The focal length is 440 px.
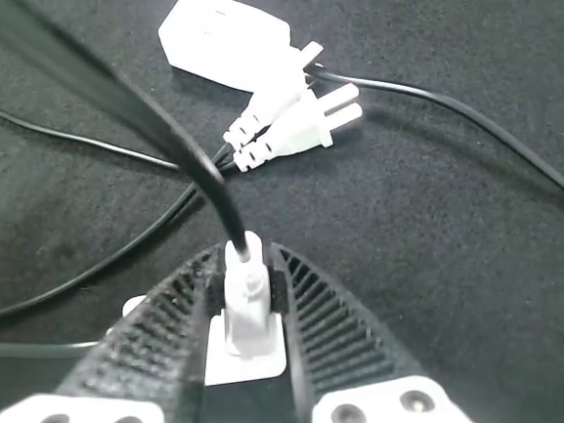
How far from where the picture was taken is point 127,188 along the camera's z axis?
17.6 centimetres

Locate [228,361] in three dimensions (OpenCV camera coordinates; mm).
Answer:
(-16, 45, 133)

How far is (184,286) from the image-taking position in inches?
4.27

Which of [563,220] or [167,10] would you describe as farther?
[167,10]

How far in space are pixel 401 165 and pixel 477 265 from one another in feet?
0.150

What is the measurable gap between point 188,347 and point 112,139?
121mm

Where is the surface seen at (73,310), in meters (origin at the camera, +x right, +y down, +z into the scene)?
(-0.074, 0.035, 0.160)

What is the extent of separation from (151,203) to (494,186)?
131 millimetres

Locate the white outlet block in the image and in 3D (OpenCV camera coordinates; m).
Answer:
(228, 38), at (-0.021, -0.069, 0.176)

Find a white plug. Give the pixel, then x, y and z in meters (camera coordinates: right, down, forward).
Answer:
(243, 312), at (-0.010, 0.027, 0.119)

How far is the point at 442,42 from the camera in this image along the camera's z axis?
0.634 feet

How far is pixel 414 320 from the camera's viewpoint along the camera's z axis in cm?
15.2

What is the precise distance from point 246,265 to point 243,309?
1.2 centimetres

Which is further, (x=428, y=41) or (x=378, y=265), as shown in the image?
(x=428, y=41)

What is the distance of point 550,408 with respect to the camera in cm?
14.0

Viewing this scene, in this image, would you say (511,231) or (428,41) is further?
(428,41)

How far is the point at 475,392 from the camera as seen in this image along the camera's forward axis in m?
0.143

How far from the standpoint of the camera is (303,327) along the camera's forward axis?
0.099 m

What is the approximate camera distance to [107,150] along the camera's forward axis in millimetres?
183

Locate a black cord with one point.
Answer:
[170,141]
